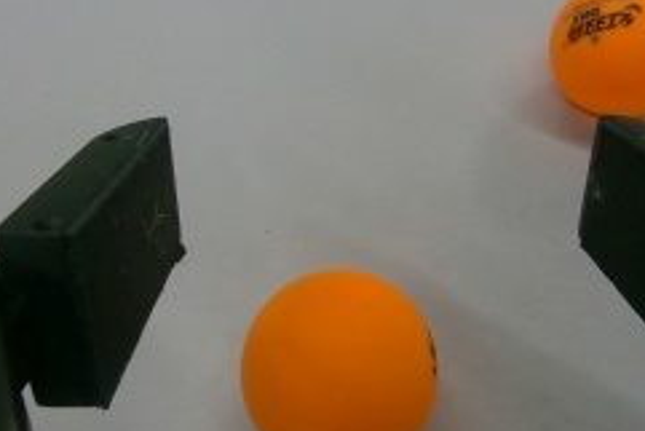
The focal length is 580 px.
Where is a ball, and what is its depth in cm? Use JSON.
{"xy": [338, 357], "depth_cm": 10.7}
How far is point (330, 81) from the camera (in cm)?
19.4
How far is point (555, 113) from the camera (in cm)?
17.2
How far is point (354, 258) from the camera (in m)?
0.153
